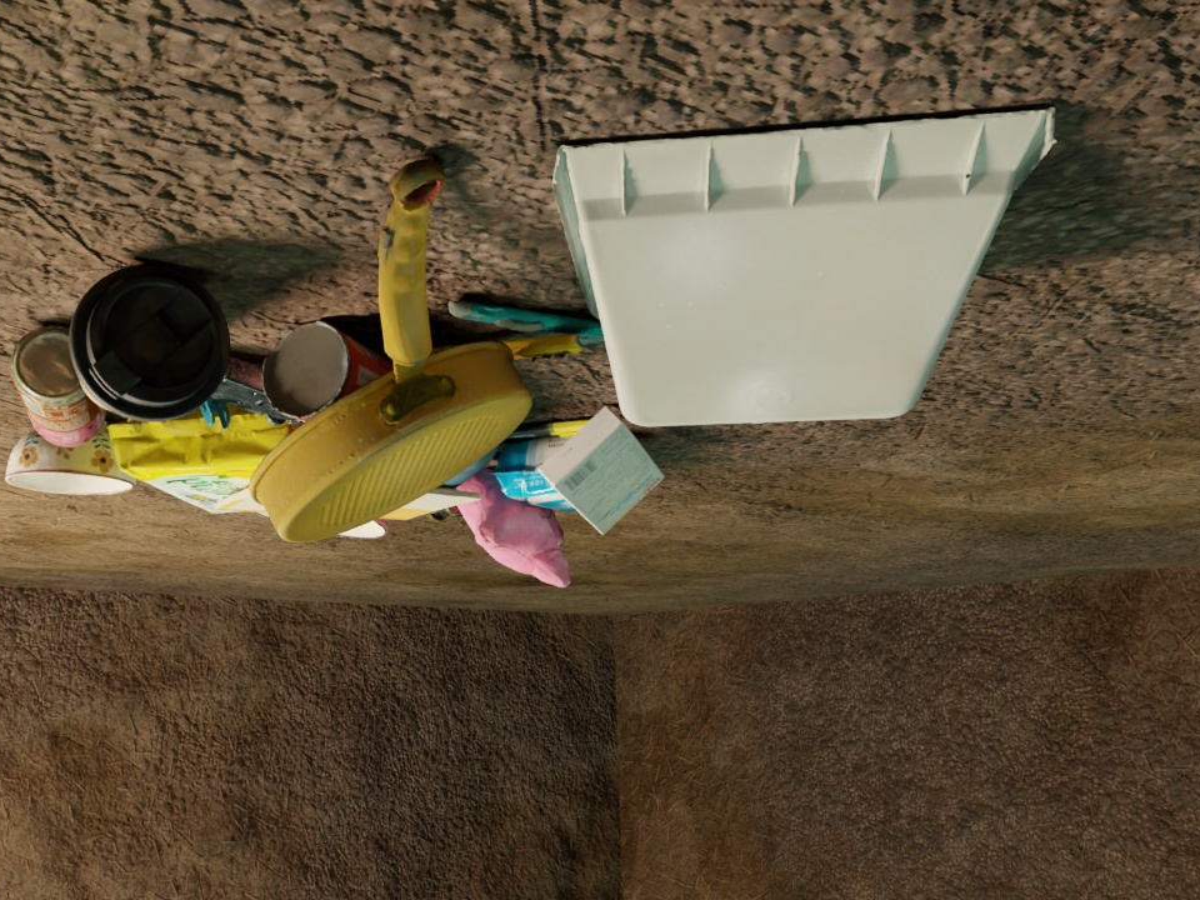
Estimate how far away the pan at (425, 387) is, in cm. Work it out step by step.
Edge pixels: (442, 172), (276, 532)
Real size across the line of sight ≈ 23.8 cm
Size in the image = √((442 - 276)² + (532 - 172)²) = 396 px
Focal length ≈ 1150 px
Depth = focal length × real size / size in the image = 1150 × 23.8 / 396 = 69.1 cm
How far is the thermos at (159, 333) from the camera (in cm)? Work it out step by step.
Edge pixels: (70, 342), (229, 342)
Real size across the line of sight ≈ 10.0 cm
Size in the image = 229 - 70 = 159 px
Depth = focal length × real size / size in the image = 1150 × 10.0 / 159 = 72.3 cm
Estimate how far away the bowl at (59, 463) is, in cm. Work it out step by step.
Edge pixels: (7, 483), (127, 474)
Real size across the line of sight ≈ 11.0 cm
Size in the image = √((127 - 7)² + (483 - 474)²) = 120 px
Depth = focal length × real size / size in the image = 1150 × 11.0 / 120 = 105.4 cm
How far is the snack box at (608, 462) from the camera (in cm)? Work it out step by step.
Edge pixels: (571, 437), (634, 506)
Real size across the line of sight ≈ 8.7 cm
Size in the image = √((634 - 571)² + (506 - 437)²) = 93 px
Depth = focal length × real size / size in the image = 1150 × 8.7 / 93 = 107.6 cm
